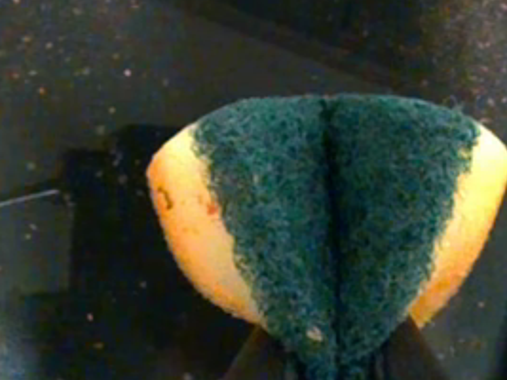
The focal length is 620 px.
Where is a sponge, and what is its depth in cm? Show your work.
Position in the image: (325, 194)
Endpoints: (230, 107), (445, 302)
Apparent size = sqrt((445 - 230)^2 + (302 - 107)^2) = 290 px
True size ≈ 4.0 cm
Distance = focal length * true size / apparent size = 620 * 4.0 / 290 = 8.6 cm
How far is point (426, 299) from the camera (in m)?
0.08
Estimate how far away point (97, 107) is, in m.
0.13
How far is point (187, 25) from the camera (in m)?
0.14
